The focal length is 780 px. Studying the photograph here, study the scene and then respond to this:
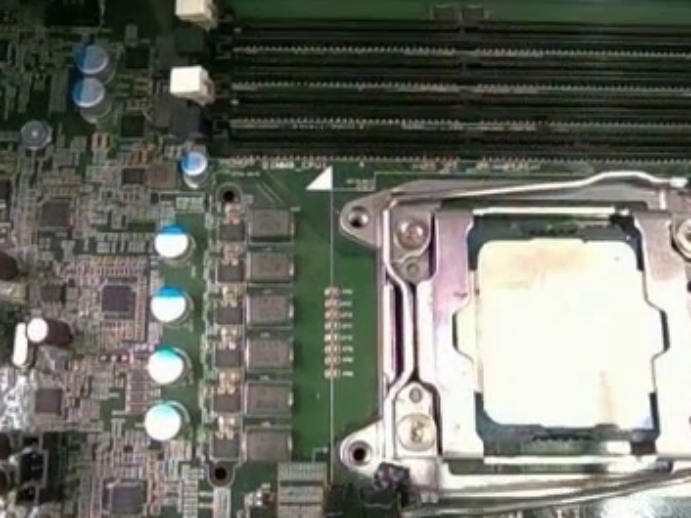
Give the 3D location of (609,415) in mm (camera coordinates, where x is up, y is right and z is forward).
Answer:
(-36, 61, 182)

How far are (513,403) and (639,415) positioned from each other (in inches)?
1.16

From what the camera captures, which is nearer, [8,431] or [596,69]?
[8,431]

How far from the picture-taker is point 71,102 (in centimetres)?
19.7

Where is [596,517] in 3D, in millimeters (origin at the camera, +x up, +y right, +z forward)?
(-59, 58, 184)

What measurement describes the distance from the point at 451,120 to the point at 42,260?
0.109m

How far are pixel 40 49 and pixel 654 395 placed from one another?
17.7 centimetres

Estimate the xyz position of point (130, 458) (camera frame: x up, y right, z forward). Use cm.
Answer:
(-4.6, -5.0, 18.3)

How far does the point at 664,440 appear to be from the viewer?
18.3cm

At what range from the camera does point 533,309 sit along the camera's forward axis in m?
0.186

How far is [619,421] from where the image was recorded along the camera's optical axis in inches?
7.18

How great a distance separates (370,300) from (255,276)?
2.9 cm

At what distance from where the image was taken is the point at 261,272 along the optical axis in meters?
0.185

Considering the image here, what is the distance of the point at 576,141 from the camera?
0.655ft

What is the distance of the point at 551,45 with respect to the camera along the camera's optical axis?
203 millimetres

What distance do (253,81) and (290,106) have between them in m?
0.012

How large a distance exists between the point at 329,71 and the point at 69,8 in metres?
0.073

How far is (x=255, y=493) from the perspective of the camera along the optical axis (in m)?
0.183

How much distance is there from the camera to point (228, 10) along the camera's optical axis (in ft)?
0.622
